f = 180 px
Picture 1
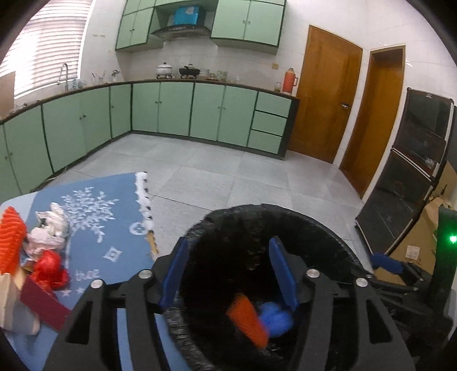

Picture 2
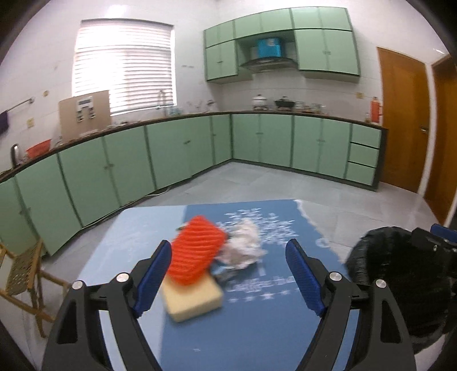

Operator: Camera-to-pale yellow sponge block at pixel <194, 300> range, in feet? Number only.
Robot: 0.7
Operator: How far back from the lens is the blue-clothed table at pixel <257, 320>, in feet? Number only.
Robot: 0.7
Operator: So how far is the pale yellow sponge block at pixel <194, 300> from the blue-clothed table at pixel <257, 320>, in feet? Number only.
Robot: 0.3
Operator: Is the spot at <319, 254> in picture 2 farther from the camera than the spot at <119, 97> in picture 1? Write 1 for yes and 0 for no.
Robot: 0
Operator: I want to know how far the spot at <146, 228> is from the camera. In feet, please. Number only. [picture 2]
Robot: 1.4
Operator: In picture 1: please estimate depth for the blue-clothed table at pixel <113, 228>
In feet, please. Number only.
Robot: 0.8
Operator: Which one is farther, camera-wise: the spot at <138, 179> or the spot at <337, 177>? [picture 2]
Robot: spot at <337, 177>
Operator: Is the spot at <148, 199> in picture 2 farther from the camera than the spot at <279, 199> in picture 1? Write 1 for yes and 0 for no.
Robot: 1
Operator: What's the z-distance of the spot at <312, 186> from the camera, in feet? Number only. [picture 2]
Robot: 5.8
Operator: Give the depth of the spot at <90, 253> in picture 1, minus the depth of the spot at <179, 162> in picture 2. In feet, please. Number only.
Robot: -5.4
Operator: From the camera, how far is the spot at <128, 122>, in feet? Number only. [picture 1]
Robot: 6.5
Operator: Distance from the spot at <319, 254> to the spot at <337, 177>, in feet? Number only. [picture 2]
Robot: 6.2
